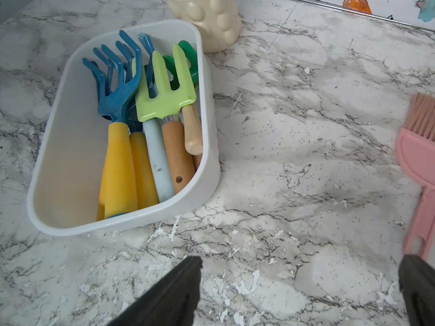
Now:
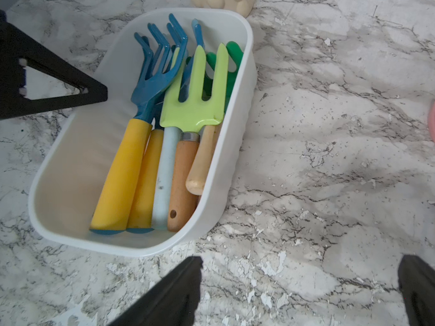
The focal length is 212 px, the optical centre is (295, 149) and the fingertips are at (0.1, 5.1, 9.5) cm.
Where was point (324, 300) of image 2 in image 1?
[294, 318]
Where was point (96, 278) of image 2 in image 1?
[67, 299]
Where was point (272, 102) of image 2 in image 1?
[253, 125]
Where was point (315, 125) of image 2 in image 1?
[292, 147]
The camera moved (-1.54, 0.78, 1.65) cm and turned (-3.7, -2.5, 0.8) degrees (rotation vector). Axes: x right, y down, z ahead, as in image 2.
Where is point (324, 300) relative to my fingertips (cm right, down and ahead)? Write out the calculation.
In image 1: (294, 318)
Lens distortion: small
Without the rotation = (294, 318) rotated by (3.7, 2.5, -0.8) degrees = (305, 297)
Parallax in x = 305 - 324 = -19 px
Pixels from centre = 305 - 295 = 10 px
Depth = (focal length · move right - pixels from centre · move ahead) / parallax = (212 · (-1.54) - 10 · 1.65) / (-19) = (-326.48 - 16.5) / (-19) = -342.98 / (-19) = 18.1 cm
Right of the camera ≈ 2.4 cm
Down from the camera ≈ 12.0 cm
Offset = (right, down, depth) - fingertips = (2.4, 12.0, 18.1) - (0.1, 5.1, 9.5) = (2.3, 6.9, 8.6) cm
Between the fingers? no
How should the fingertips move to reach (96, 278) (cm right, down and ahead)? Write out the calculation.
In image 1: (67, 299)
Lens distortion: small
Without the rotation = (67, 299) rotated by (3.7, 2.5, -0.8) degrees = (97, 276)
Parallax in y = 276 - 278 = -2 px, too small to triangulate
Estimated depth ≈ 21.2 cm
Right of the camera ≈ -20.0 cm
Down from the camera ≈ 12.0 cm
Offset = (right, down, depth) - fingertips = (-20.0, 12.0, 21.2) - (0.1, 5.1, 9.5) = (-20.1, 6.9, 11.7) cm
Between the fingers? no
